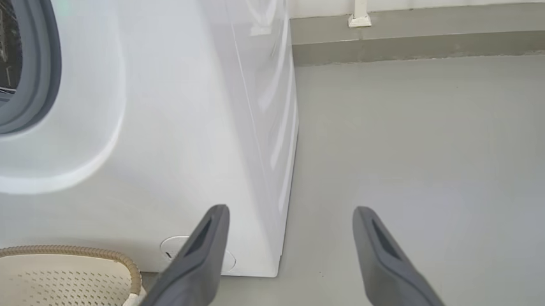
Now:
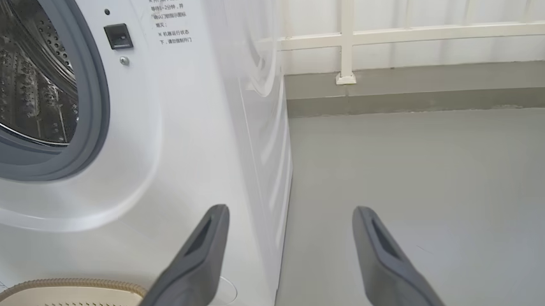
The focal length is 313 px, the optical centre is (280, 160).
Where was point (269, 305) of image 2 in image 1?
[272, 273]
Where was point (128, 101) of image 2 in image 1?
[79, 25]
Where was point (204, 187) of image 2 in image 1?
[189, 144]
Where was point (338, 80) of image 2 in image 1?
[351, 21]
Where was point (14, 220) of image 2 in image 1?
out of view
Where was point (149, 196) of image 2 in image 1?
[121, 152]
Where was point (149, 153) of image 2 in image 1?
[115, 96]
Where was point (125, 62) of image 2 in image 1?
out of view
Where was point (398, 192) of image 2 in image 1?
[417, 148]
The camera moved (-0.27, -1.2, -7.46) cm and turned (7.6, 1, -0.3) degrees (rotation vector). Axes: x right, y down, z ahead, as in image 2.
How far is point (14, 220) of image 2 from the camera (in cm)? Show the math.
In image 1: out of view, so can't triangulate
Estimated depth ≈ 43.4 cm
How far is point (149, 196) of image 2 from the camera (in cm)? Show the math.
In image 1: (121, 152)
Lens distortion: small
Without the rotation = (121, 152) rotated by (-7.6, -1, 0.3) degrees = (113, 193)
Parallax in x = 113 − 149 = -36 px
Pixels from centre = 113 − 280 = -167 px
Depth = (focal length × move right − pixels from centre × move ahead) ÷ parallax = (313 × (-0.27) − (-167) × (-7.46)) ÷ (-36) = (-84.51 − 1245.82) ÷ (-36) = -1330.33 ÷ (-36) = 37.0 cm
